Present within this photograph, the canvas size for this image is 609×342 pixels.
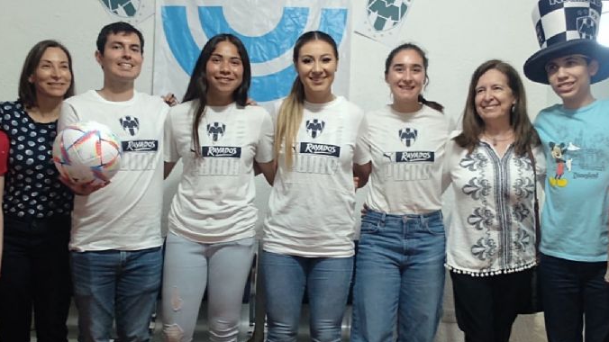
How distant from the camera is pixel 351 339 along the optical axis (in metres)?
2.06

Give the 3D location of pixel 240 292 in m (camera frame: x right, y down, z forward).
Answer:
(-0.25, 0.47, 2.01)

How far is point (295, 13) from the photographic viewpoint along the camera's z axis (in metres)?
2.81

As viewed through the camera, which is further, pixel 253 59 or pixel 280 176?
pixel 253 59

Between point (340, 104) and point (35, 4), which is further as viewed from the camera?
point (35, 4)

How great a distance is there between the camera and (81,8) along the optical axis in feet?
9.31

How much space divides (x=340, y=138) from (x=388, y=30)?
1.11 meters

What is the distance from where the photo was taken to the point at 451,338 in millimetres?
2941

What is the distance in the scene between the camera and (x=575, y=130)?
6.37ft

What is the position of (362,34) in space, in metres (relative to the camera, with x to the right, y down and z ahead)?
(0.33, -0.77, 2.82)

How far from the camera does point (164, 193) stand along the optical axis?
2.94 metres

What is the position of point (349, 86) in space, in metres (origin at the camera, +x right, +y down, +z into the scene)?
(0.26, -0.48, 2.86)

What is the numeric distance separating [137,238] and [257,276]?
0.80m

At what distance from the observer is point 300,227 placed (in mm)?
1948

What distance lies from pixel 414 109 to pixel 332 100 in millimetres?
350

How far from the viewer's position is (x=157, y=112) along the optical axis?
205 cm

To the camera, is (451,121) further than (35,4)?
No

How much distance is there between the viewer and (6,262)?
1.98 metres

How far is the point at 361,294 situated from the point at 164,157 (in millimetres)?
964

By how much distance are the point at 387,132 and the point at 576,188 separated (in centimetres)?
72

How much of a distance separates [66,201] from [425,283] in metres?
1.46
